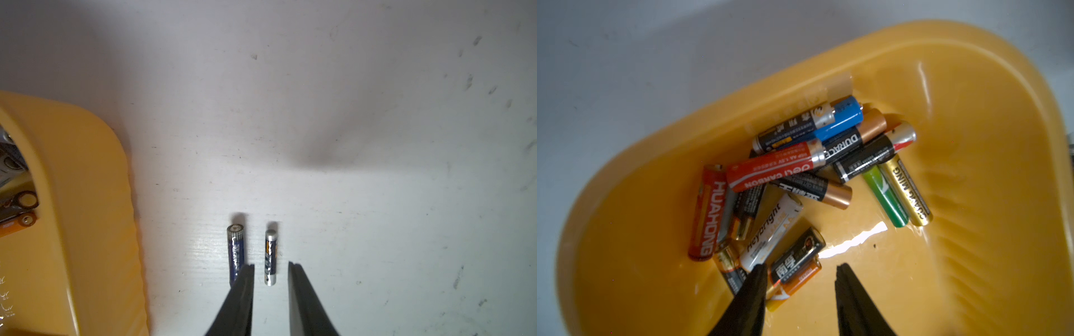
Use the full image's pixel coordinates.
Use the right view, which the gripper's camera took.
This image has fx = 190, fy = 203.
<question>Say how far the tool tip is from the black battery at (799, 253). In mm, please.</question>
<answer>16 millimetres.</answer>
